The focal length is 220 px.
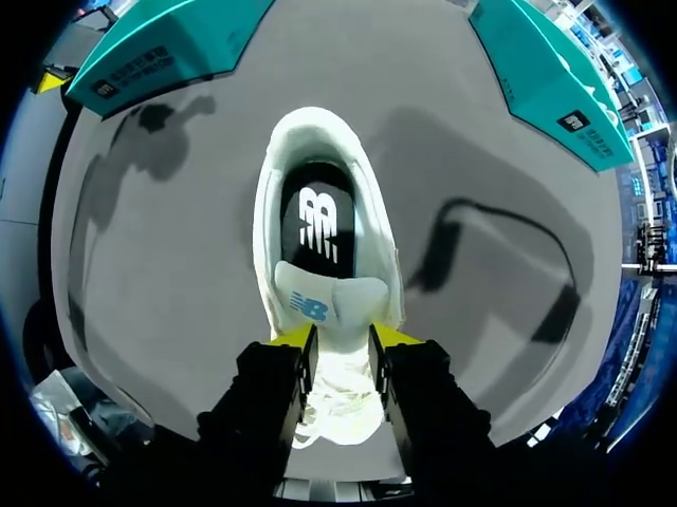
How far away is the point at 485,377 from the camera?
21.8 centimetres

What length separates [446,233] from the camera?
220 mm

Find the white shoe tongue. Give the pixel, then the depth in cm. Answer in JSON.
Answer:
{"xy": [318, 299], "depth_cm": 11.9}

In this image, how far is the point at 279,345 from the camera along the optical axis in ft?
0.273

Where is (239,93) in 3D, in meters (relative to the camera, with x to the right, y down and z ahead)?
(-0.131, -0.189, 0.214)

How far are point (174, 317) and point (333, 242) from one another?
21.9cm

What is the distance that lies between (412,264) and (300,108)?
0.209 metres

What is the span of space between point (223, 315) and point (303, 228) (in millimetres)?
135

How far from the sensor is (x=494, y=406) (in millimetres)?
218

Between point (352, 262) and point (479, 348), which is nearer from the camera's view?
point (352, 262)

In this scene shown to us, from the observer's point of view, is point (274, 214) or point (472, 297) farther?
point (472, 297)

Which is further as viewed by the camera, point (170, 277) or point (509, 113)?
point (509, 113)

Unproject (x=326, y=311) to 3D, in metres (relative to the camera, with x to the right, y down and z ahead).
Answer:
(-0.009, 0.036, 0.117)

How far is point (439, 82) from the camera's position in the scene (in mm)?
225

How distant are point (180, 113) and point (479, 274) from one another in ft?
1.432

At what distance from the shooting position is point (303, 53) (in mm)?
218

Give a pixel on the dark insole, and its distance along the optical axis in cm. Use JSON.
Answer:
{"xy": [318, 217], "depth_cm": 17.4}

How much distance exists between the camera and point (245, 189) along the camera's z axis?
0.212m

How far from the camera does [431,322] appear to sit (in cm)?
21.7
